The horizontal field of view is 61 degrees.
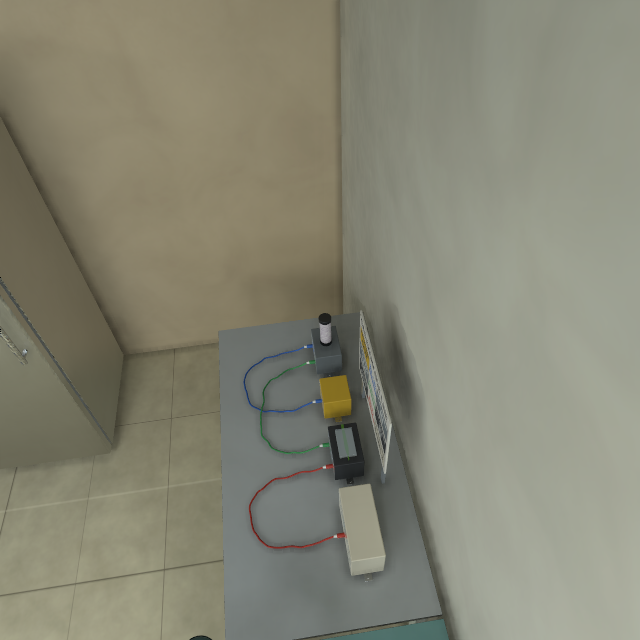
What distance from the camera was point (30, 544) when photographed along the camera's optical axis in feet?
8.390

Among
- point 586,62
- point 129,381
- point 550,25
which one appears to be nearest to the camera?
point 586,62

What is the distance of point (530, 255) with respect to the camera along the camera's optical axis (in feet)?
2.486

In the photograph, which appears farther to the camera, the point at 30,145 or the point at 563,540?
the point at 30,145

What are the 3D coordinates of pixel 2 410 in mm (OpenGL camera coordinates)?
(-1417, -404, -2404)

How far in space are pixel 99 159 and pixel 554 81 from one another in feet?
6.949

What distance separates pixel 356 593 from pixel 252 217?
1.751m

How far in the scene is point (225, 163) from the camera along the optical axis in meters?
2.416

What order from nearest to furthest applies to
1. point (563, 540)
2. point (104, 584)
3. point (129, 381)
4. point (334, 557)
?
point (563, 540)
point (334, 557)
point (104, 584)
point (129, 381)

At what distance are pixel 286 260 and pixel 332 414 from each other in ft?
3.868

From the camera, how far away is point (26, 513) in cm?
265.8

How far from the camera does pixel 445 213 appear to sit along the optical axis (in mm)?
1104

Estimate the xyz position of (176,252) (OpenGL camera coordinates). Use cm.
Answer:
(-73.4, 34.5, -275.4)

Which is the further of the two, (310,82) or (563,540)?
(310,82)

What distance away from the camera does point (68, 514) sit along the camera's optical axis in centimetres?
264.6

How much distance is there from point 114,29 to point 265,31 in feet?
1.790

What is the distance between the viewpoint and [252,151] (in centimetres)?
239.1

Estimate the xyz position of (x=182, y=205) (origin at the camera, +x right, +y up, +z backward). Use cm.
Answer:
(-65.1, 54.2, -254.9)

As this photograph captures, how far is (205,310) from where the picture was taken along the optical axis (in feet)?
10.171

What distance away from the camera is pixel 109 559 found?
8.194 feet

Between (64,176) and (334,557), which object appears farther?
(64,176)

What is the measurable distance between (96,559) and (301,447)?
1321 millimetres

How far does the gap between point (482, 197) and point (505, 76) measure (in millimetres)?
198
